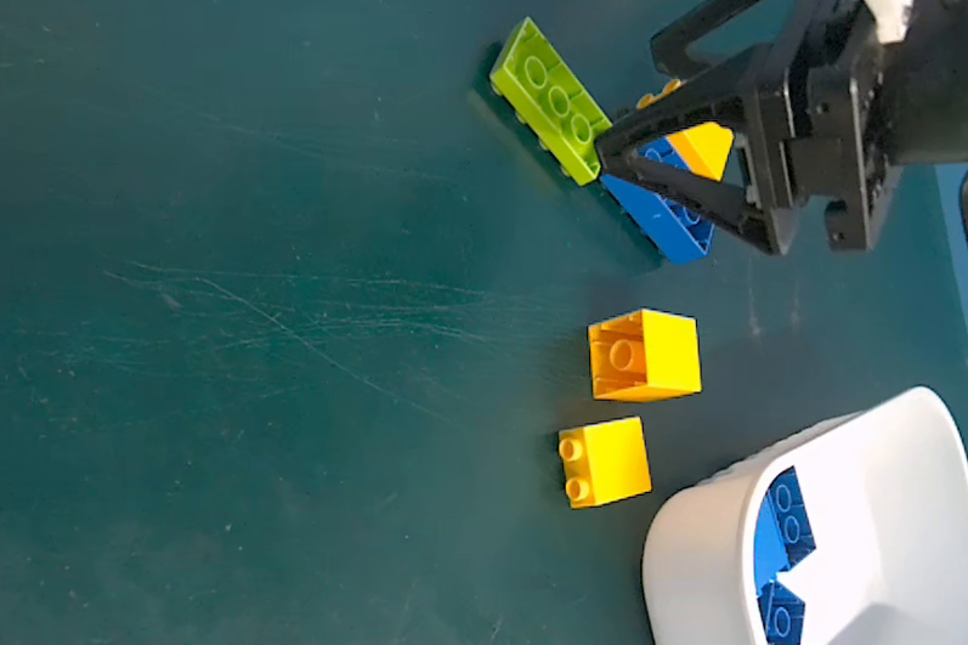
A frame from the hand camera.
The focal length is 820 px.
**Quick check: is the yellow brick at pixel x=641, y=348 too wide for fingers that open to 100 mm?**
No.

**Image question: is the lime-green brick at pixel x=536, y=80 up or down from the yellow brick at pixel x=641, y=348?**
up

